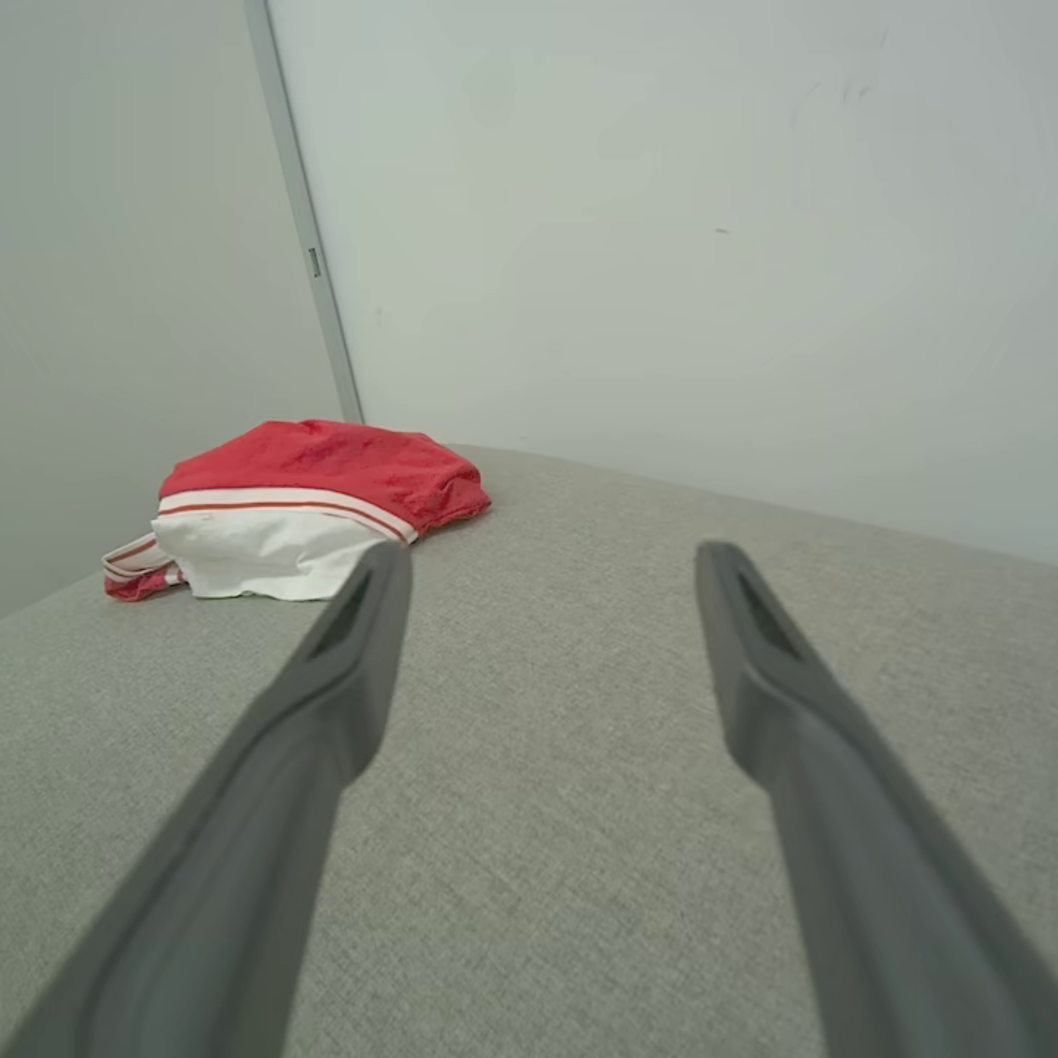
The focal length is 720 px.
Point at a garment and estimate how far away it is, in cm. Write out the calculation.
Location: (318, 487)
Endpoints: (158, 511), (483, 508)
Apparent size = sqrt((483 - 158)**2 + (511 - 508)**2) = 325 px
Real size ~ 20.0 cm
Distance = focal length * real size / apparent size = 720 * 20.0 / 325 = 44.3 cm
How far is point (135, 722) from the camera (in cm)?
33.9
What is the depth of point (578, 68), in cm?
62.5
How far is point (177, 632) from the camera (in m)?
0.405
